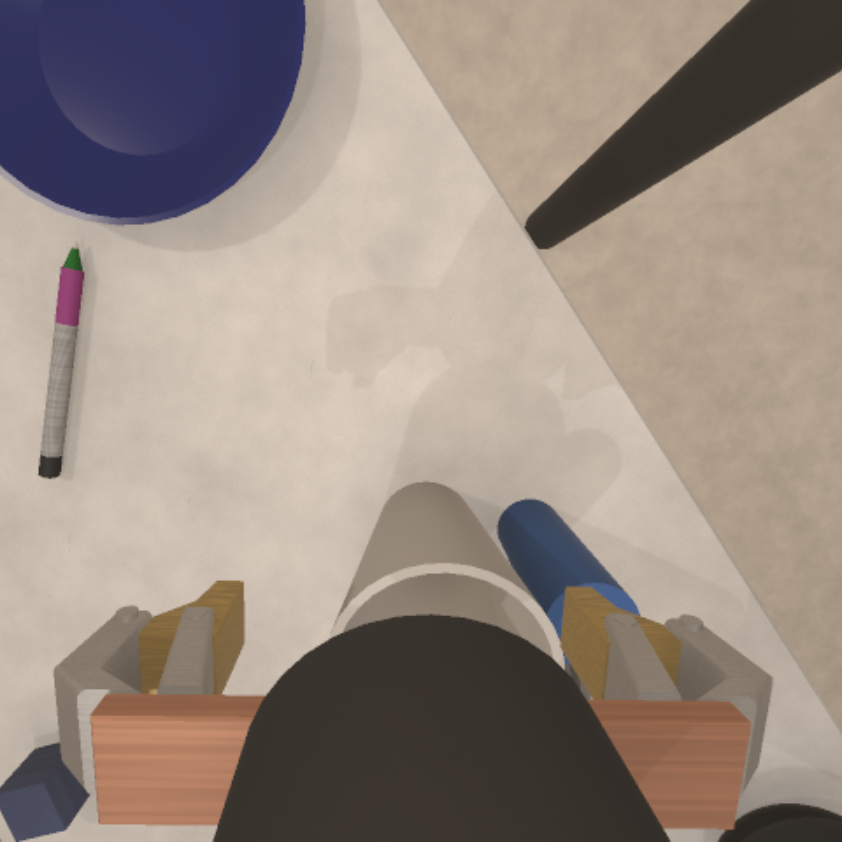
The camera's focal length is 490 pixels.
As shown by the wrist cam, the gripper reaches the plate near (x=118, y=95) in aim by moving up.
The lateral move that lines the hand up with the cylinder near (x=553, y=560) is 6cm right.
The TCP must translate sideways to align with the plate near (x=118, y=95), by 12cm left.
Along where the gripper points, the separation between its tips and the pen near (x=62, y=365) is 13cm.
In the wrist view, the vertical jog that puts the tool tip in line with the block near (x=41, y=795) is 17cm down.
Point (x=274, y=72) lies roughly 22cm from the fingertips.
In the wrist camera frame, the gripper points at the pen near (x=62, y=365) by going up.
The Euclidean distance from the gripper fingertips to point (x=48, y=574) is 24cm.
